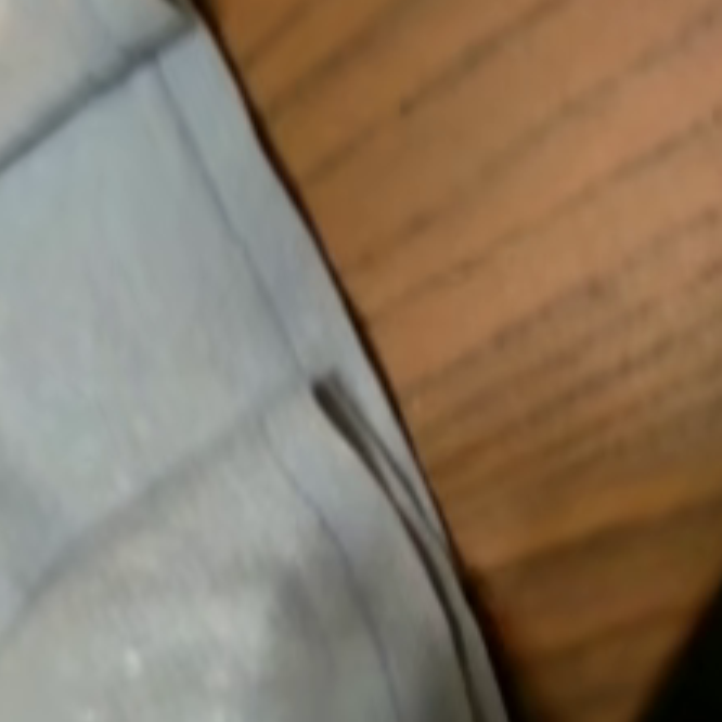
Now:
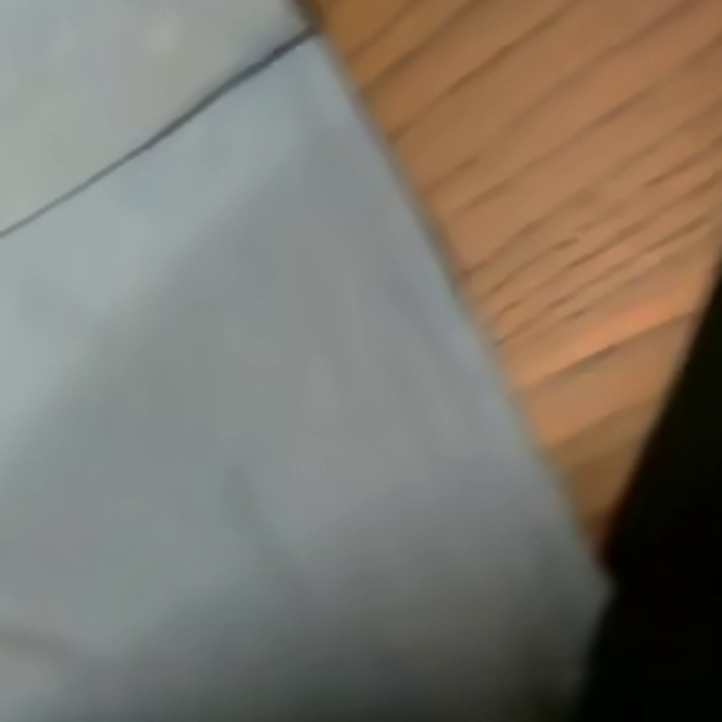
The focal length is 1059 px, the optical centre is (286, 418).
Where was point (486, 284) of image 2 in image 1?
[436, 411]
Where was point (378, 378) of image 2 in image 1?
[286, 528]
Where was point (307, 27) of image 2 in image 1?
[182, 15]
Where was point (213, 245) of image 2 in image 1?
[71, 317]
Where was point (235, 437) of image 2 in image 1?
[103, 581]
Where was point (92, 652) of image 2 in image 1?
out of view
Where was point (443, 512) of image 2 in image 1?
out of view
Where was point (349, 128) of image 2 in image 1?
[249, 160]
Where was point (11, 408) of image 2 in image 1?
out of view
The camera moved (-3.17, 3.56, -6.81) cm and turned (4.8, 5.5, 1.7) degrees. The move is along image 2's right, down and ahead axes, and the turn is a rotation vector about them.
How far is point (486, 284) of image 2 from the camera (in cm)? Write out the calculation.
In image 1: (436, 411)
Lens distortion: small
With the camera's turn undone = (436, 411) rotated by (-4.8, -5.5, -1.7) degrees = (335, 497)
Disparity in y = 497 - 284 = 213 px
Pixels from centre = 497 - 418 = 79 px
Depth = (focal length * move down - pixels from centre * move ahead) / disparity = (1059 * 3.56 - 79 * (-6.81)) / 213 = (3770.04 - (-537.99)) / 213 = 4308.03 / 213 = 20.2 cm
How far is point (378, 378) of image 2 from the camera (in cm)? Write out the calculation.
In image 1: (286, 528)
Lens distortion: small
With the camera's turn undone = (286, 528) rotated by (-4.8, -5.5, -1.7) degrees = (188, 621)
Disparity in y = 621 - 378 = 243 px
Pixels from centre = 621 - 418 = 203 px
Depth = (focal length * move down - pixels from centre * move ahead) / disparity = (1059 * 3.56 - 203 * (-6.81)) / 243 = (3770.04 - (-1382.43)) / 243 = 5152.47 / 243 = 21.2 cm
